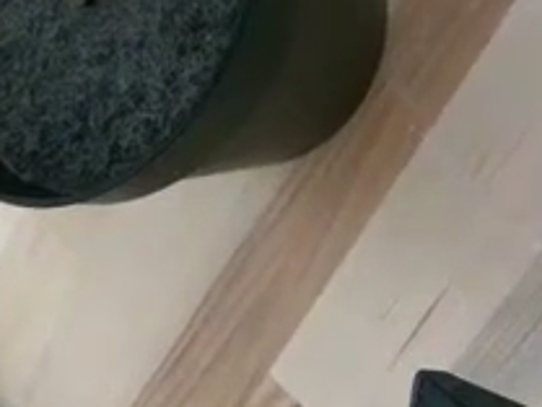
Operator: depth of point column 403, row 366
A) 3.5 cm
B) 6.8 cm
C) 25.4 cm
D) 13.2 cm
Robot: C)
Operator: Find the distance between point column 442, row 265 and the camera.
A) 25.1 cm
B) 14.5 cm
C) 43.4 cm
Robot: A)
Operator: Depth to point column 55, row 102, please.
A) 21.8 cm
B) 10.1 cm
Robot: A)
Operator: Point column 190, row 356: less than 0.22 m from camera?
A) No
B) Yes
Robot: A)
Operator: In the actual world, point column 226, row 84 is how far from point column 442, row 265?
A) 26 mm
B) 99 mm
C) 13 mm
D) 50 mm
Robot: B)
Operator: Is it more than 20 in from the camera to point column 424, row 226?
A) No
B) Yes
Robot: A)
